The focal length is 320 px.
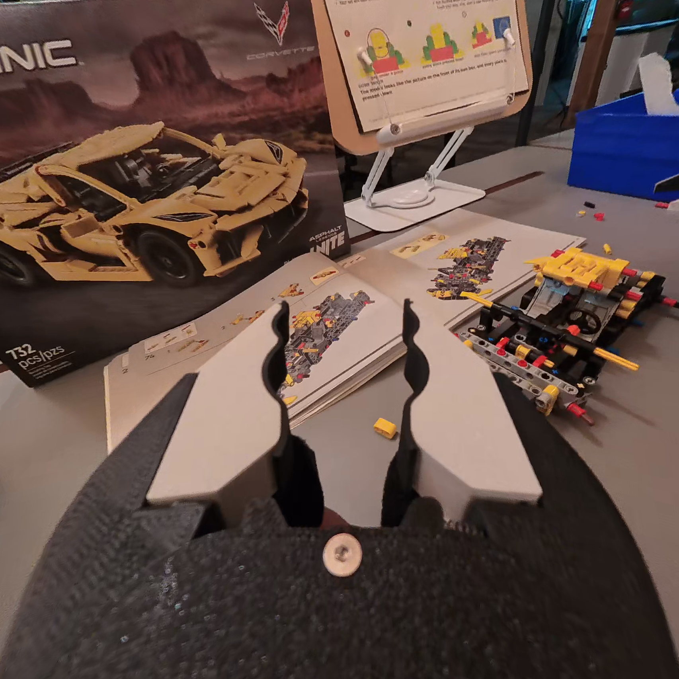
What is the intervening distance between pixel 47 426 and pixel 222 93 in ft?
1.085

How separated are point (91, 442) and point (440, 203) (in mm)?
555

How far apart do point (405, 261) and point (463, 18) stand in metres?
0.326

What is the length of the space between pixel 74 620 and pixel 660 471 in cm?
26.2

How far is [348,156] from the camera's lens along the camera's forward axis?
8.254 ft

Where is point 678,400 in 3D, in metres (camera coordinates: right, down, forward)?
(0.230, 0.041, 0.210)

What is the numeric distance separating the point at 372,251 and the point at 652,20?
21.484 ft

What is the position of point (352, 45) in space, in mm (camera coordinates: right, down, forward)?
(16, -340, 359)

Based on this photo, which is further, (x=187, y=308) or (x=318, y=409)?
(x=187, y=308)

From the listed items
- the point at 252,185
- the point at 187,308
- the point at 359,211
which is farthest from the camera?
the point at 359,211

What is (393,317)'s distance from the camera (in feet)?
0.973

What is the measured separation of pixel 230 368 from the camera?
9.4 cm

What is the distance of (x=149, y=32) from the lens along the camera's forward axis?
24.9cm

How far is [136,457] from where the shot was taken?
0.231 ft

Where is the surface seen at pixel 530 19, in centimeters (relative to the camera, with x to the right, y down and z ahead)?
(249.5, -418.0, 396.2)

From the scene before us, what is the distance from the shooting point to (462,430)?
0.244 feet

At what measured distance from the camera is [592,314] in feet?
0.722

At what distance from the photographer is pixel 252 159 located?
32.8 centimetres

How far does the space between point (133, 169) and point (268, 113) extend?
5.41 inches

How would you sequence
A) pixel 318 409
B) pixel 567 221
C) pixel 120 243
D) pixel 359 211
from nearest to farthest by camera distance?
pixel 318 409
pixel 120 243
pixel 567 221
pixel 359 211

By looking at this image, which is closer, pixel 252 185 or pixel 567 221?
pixel 252 185

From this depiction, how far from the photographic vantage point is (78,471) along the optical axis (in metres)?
0.247

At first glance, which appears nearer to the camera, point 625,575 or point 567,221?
point 625,575
